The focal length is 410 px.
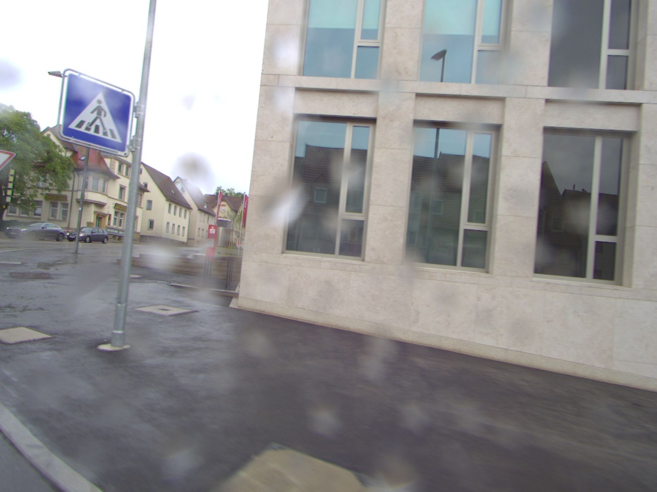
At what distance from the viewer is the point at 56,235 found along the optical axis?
31316 millimetres

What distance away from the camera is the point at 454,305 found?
888 centimetres

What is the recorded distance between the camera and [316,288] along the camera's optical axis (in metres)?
9.07

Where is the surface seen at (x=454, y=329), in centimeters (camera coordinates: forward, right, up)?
(882, 271, -173)

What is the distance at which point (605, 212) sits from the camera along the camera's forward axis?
9122 mm

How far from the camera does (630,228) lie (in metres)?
8.93

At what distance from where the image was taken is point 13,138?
4.38 meters

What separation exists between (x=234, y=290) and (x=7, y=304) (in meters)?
5.52

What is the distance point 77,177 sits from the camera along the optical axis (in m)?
47.3

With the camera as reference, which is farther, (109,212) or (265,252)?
(109,212)

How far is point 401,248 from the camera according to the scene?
9051 mm

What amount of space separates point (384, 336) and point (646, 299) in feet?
17.7

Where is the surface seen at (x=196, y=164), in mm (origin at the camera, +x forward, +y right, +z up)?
(5486, -1813, 1070)

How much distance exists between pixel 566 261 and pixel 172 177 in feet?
27.2

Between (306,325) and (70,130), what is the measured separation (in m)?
5.62

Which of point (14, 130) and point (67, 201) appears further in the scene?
point (67, 201)

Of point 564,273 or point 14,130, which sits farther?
point 564,273

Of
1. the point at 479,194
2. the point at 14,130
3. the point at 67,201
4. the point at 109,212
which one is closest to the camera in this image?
the point at 14,130

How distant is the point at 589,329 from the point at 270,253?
696cm

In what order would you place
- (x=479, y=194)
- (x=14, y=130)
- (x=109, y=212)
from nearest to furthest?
(x=14, y=130)
(x=479, y=194)
(x=109, y=212)

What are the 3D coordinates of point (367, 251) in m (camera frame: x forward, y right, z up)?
(9.10, 0.85, -0.13)

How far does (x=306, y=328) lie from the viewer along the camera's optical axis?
8.67 meters

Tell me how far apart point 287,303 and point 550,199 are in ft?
20.4
